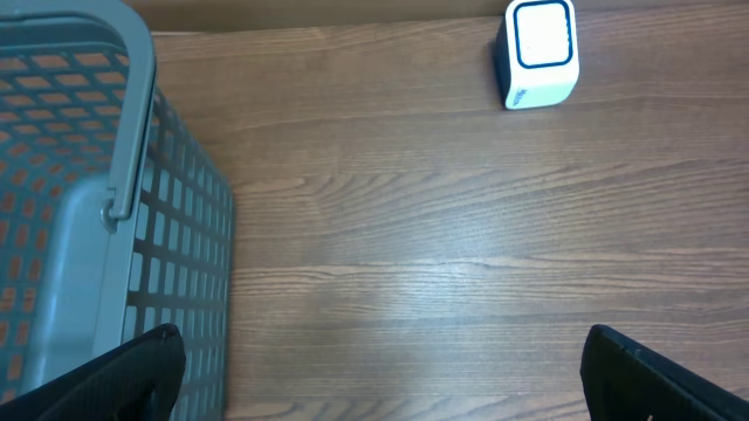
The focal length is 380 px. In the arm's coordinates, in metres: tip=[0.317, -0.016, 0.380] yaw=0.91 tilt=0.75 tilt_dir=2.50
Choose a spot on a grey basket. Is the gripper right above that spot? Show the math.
Grey basket: pixel (118, 208)
Spot straight below the gripper: (380, 330)
Offset right in the picture ≈ -0.156 m
Offset up in the picture ≈ 0.071 m
Picture right, in the arm's axes = (cos(yaw), sin(yaw)) = (cos(0.91), sin(0.91)) = (0.614, 0.790)
Picture up, in the arm's axes = (-sin(yaw), cos(yaw)) = (-0.790, 0.614)
Move = offset right · picture right + offset up · picture up = -0.156 · (0.614, 0.790) + 0.071 · (-0.790, 0.614) = (-0.152, -0.080) m
New position = tip + move = (0.317, -0.016) + (-0.152, -0.080) = (0.165, -0.096) m
Length of the move = √((-0.152)² + (-0.080)²) = 0.172 m
Lined up (within 0.02 m)? 0.172 ≥ 0.02, so no
